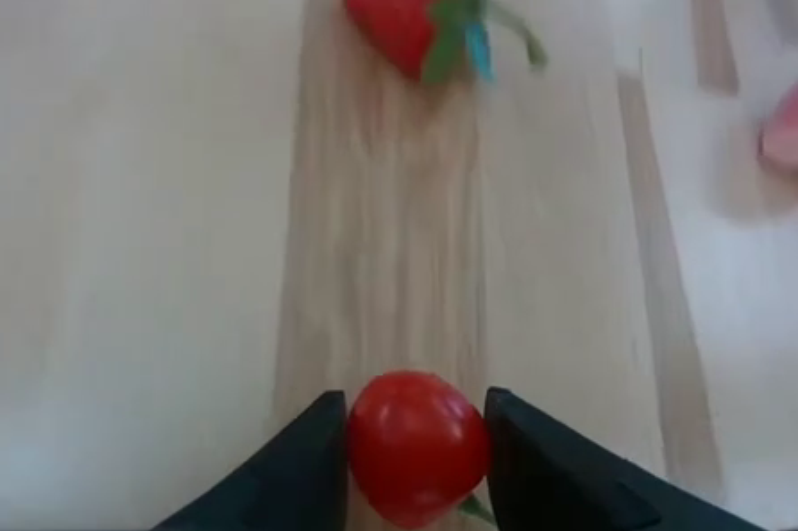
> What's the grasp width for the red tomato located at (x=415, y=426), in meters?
0.024
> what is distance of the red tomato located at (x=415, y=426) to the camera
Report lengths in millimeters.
91
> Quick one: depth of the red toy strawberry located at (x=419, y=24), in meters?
0.130
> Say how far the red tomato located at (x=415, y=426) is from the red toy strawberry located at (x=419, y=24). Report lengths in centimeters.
9.2
